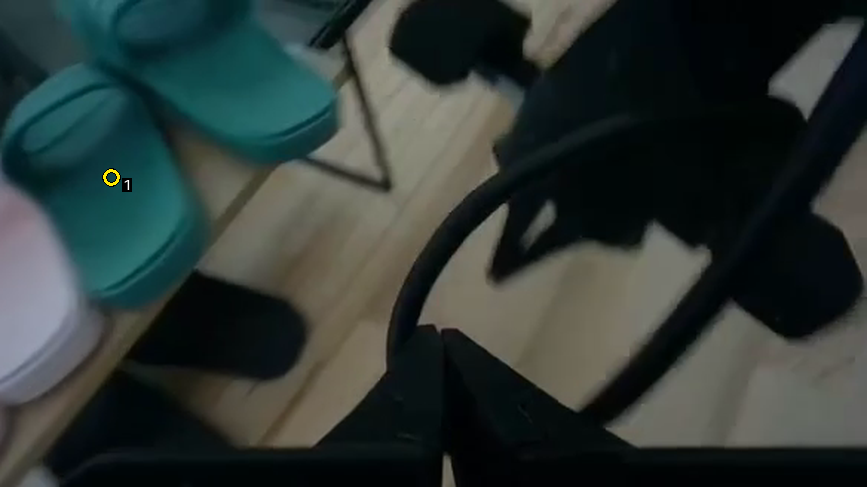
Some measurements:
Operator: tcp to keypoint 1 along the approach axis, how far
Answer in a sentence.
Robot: I'd say 21.5 cm.
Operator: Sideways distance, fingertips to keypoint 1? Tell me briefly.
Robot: 19.5 cm left to line up with keypoint 1.
